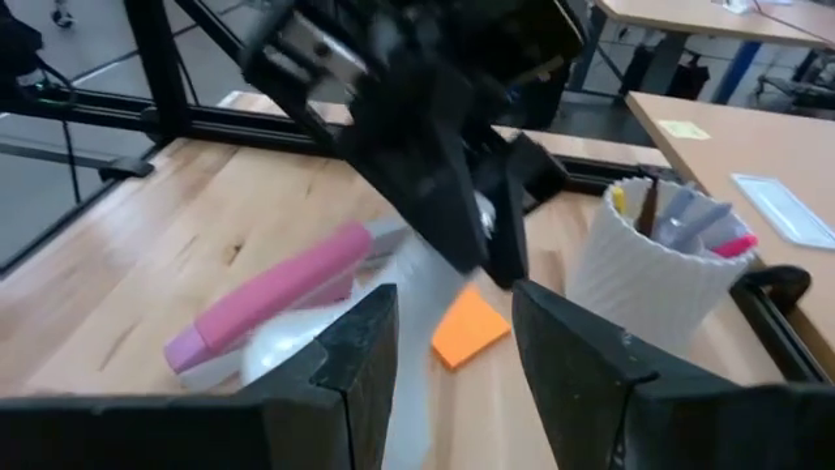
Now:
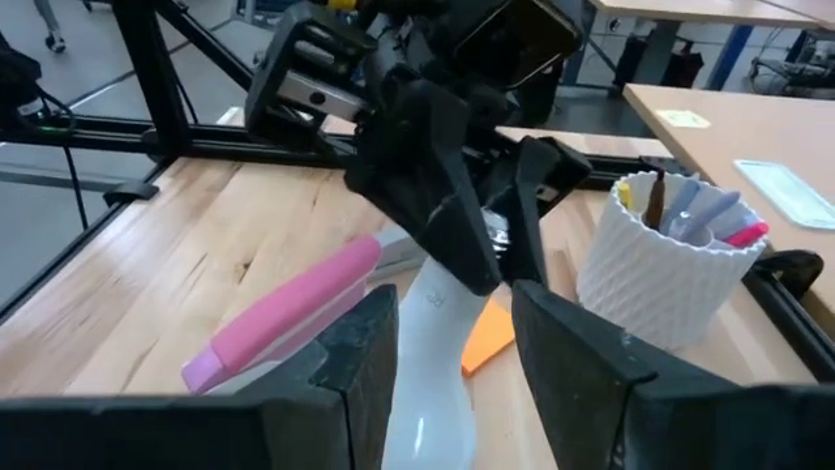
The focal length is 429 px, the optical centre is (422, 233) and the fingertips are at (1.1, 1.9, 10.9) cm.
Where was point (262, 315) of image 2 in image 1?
[249, 297]
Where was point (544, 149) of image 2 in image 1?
[534, 150]
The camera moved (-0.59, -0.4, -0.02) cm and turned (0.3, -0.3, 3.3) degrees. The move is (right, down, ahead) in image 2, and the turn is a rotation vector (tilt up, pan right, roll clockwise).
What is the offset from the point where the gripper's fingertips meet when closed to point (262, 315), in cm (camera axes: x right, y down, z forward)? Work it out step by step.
Same point in image 1: (249, 297)
Lens distortion: small
Without the rotation = (249, 297) rotated by (-0.3, 0.3, -3.3) degrees = (255, 309)
Disparity in x = 255 - 262 = -7 px, too small to triangulate
Depth ≈ 31.8 cm
Right of the camera = (x - centre x) · depth / focal length = (262 - 422) · 31.8 / 429 = -11.9 cm
Down from the camera = (y - centre y) · depth / focal length = (315 - 233) · 31.8 / 429 = 6.1 cm
Offset = (right, down, depth) - fingertips = (-11.9, 6.1, 31.8) - (1.1, 1.9, 10.9) = (-13.0, 4.2, 20.9) cm
Is that point where the fingertips would close? no
